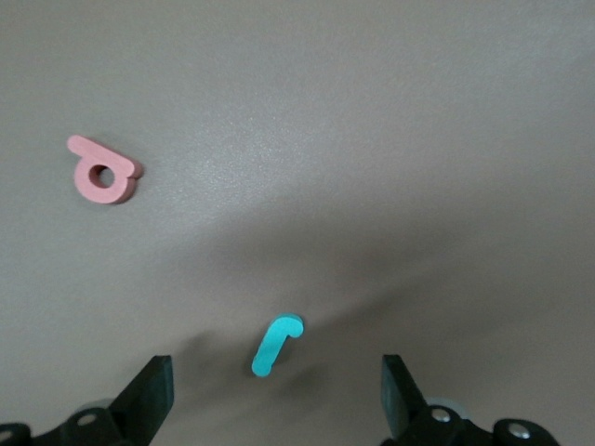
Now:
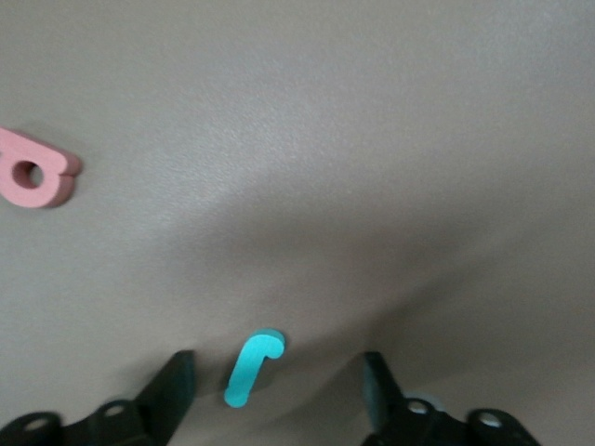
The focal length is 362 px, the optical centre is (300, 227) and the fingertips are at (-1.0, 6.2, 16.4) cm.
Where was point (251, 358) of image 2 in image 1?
[275, 336]
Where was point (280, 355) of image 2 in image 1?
[300, 335]
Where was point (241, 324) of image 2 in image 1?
[266, 309]
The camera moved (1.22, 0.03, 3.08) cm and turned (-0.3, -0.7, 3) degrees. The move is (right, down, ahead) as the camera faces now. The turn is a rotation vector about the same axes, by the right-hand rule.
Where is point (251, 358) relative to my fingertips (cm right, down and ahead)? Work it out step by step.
In image 1: (275, 336)
Lens distortion: small
Corrected for the turn = (275, 336) rotated by (0.3, 0.7, -3) degrees = (285, 335)
Disparity in x = 285 - 251 = 34 px
Pixels from centre = 285 - 300 = -15 px
Depth = (focal length * move right - pixels from centre * move ahead) / disparity = (362 * 1.22 - (-15) * 3.08) / 34 = (441.64 - (-46.2)) / 34 = 487.84 / 34 = 14.3 cm
Right of the camera = (x - centre x) * depth / focal length = (251 - 300) * 14.3 / 362 = -1.9 cm
Down from the camera = (y - centre y) * depth / focal length = (358 - 227) * 14.3 / 362 = 5.2 cm
Offset = (right, down, depth) - fingertips = (-1.9, 5.2, 14.3) - (-1.0, 6.2, 16.4) = (-0.9, -1.0, -2.1) cm
Between the fingers? maybe
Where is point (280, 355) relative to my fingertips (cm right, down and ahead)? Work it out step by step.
In image 1: (300, 335)
Lens distortion: small
Corrected for the turn = (300, 335) rotated by (0.3, 0.7, -3) degrees = (310, 333)
Disparity in x = 310 - 280 = 30 px
Pixels from centre = 310 - 300 = 10 px
Depth = (focal length * move right - pixels from centre * move ahead) / disparity = (362 * 1.22 - 10 * 3.08) / 30 = (441.64 - 30.8) / 30 = 410.84 / 30 = 13.7 cm
Right of the camera = (x - centre x) * depth / focal length = (280 - 300) * 13.7 / 362 = -0.8 cm
Down from the camera = (y - centre y) * depth / focal length = (355 - 227) * 13.7 / 362 = 4.8 cm
Offset = (right, down, depth) - fingertips = (-0.8, 4.8, 13.7) - (-1.0, 6.2, 16.4) = (0.2, -1.4, -2.7) cm
Between the fingers? maybe
